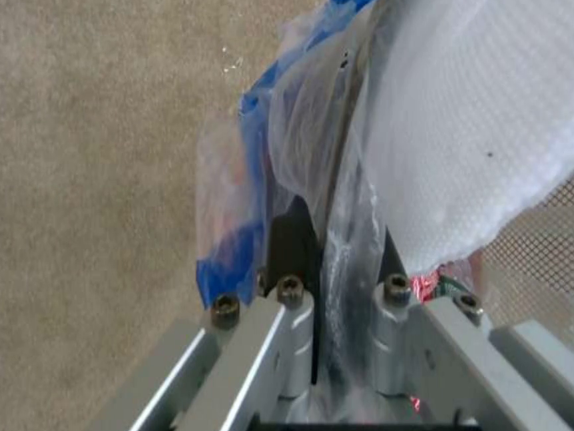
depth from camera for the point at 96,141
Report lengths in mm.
I'd say 468 millimeters.

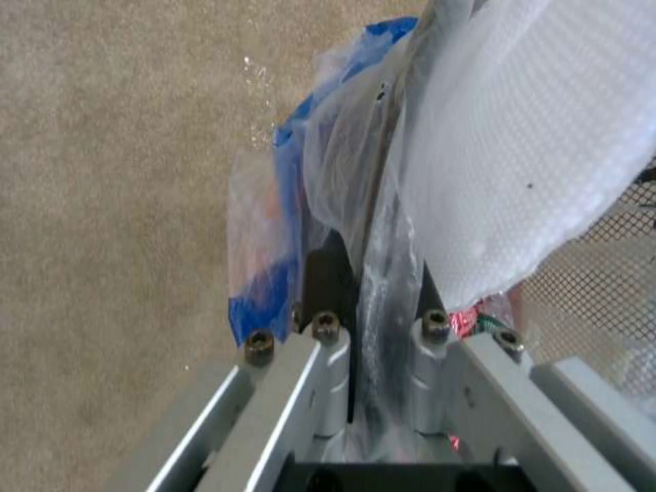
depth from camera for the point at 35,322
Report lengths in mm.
I'd say 401 millimeters.

